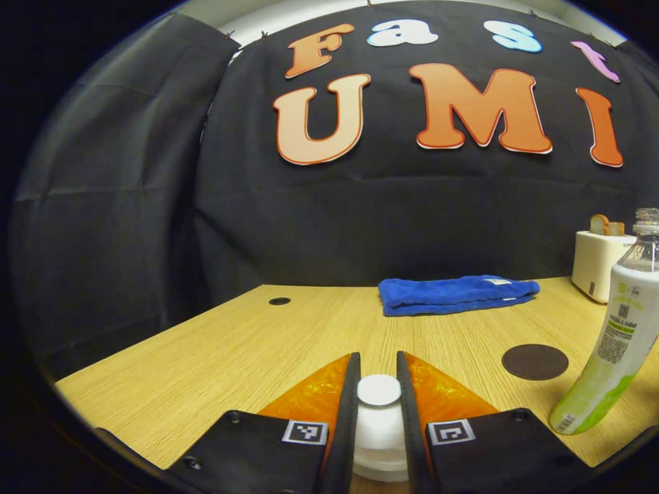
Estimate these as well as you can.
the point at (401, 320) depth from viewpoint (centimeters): 46
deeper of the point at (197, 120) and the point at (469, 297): point at (197, 120)
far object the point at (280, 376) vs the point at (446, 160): point at (446, 160)
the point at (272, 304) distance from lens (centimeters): 62
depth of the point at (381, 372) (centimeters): 29
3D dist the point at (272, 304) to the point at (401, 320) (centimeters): 33
